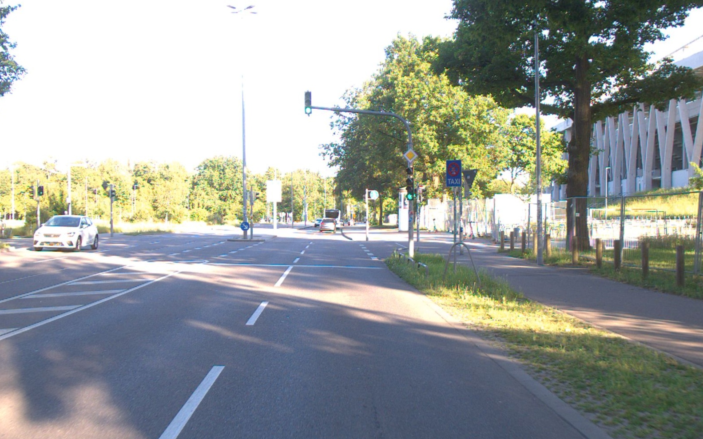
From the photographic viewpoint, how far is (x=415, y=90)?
237ft

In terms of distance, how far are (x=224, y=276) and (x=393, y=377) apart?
479 inches

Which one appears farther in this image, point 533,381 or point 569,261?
point 569,261

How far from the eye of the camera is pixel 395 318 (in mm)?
11469

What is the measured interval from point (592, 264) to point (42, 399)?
18067 millimetres

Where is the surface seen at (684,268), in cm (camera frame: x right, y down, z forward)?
(842, 119, 1830)

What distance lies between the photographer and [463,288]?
15.1m

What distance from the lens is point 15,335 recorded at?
9.02 meters

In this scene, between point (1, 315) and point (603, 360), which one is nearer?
point (603, 360)

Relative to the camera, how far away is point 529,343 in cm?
906

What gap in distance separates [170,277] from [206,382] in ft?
38.2

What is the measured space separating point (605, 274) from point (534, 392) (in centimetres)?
1246

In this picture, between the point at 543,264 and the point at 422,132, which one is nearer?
the point at 543,264

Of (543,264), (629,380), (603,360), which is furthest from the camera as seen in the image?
(543,264)

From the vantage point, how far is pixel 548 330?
10050 mm

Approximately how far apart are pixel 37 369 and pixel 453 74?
24.4 m

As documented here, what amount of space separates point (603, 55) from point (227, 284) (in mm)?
15050

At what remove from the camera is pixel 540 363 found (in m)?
7.88

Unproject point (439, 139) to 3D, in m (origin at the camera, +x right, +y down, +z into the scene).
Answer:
(9.64, -8.29, 78.38)

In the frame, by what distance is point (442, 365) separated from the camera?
7.77 m

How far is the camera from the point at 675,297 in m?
13.6

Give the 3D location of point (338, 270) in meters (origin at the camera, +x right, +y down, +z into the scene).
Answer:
(-0.39, 1.45, 21.46)

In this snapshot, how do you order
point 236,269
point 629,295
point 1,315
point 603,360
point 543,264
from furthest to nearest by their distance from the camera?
point 543,264, point 236,269, point 629,295, point 1,315, point 603,360
